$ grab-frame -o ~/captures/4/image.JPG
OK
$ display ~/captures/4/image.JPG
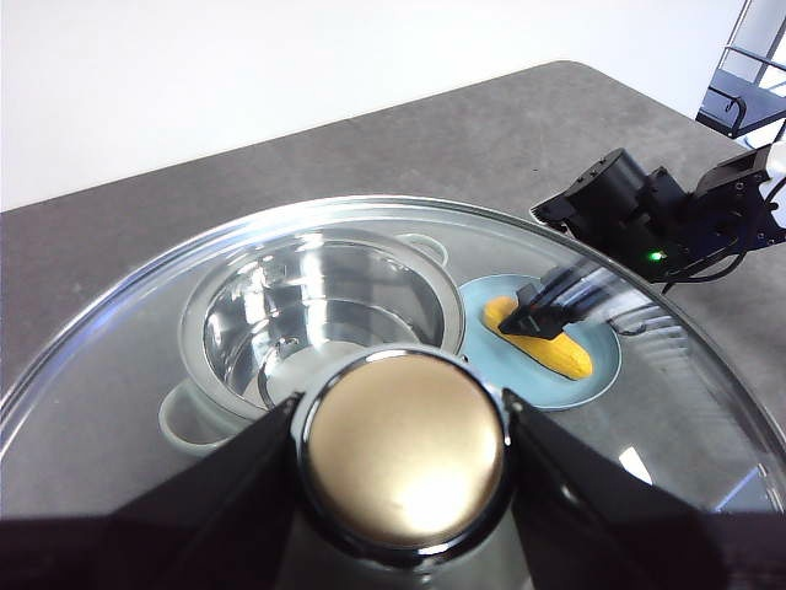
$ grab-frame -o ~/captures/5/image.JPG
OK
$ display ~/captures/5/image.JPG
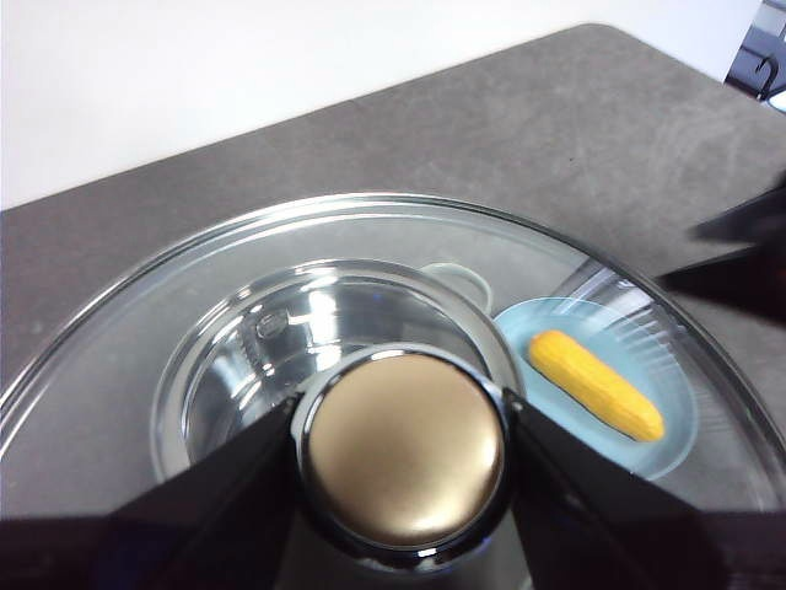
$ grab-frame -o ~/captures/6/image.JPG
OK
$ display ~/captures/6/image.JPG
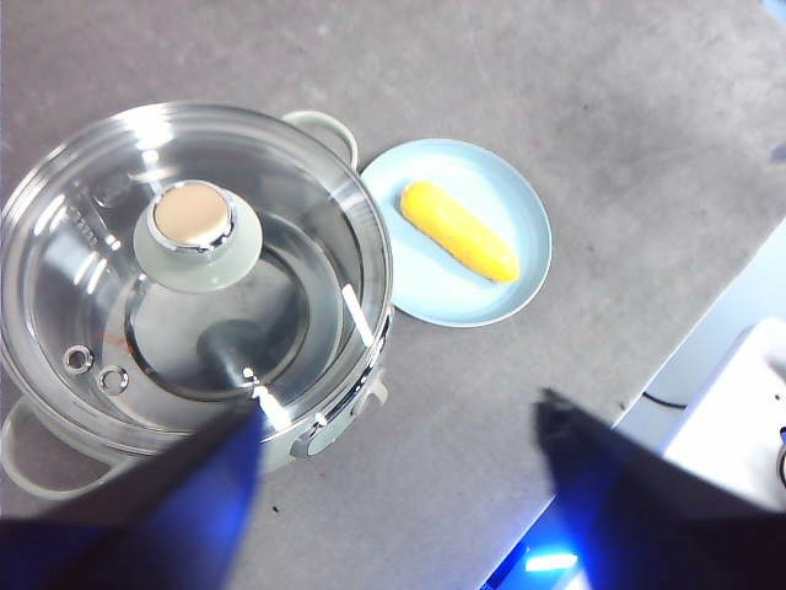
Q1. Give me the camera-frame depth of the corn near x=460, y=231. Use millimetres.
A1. 514

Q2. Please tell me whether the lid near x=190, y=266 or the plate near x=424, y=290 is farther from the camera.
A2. plate

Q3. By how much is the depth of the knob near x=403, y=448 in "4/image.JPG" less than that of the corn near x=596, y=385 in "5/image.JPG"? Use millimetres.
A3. 397

